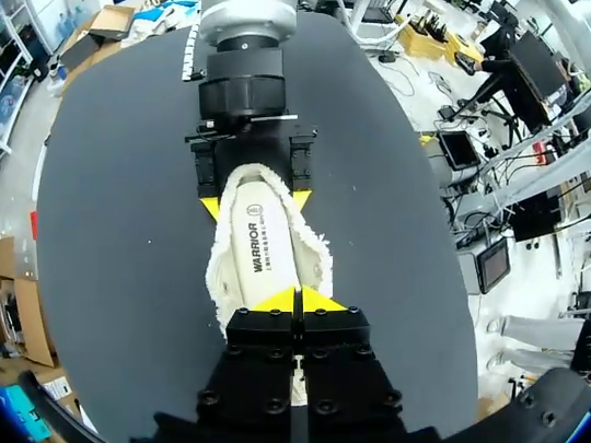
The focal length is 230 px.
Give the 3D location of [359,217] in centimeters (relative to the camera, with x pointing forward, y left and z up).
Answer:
(28.1, -8.0, 0.5)

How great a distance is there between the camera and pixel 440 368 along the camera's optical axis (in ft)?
0.825

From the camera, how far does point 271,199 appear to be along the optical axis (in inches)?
9.42

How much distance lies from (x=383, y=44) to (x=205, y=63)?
1.642 metres

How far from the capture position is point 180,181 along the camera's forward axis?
0.860ft

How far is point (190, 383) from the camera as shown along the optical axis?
0.212m

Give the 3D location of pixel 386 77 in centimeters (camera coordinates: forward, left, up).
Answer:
(135.3, -66.9, 104.5)

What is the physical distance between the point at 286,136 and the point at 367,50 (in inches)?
64.85

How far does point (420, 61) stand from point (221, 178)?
219.8cm

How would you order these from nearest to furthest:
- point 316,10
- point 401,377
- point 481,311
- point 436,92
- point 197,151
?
1. point 197,151
2. point 401,377
3. point 481,311
4. point 316,10
5. point 436,92

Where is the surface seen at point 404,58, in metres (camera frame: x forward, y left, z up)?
(1.447, -0.932, 1.374)

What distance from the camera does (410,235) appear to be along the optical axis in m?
0.286

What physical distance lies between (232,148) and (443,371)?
45.8 centimetres

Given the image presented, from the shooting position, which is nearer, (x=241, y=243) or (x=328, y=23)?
(x=241, y=243)

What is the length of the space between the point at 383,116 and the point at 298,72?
157mm

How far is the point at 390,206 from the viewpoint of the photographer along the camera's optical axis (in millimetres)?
290

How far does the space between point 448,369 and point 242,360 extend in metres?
0.371

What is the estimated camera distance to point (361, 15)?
903 mm

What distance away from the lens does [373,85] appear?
336 mm

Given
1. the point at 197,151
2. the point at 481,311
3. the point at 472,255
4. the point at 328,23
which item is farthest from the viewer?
the point at 481,311

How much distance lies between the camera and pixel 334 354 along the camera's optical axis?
0.073 m

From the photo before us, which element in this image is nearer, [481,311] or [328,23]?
[328,23]

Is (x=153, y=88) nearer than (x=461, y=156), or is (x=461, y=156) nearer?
(x=153, y=88)
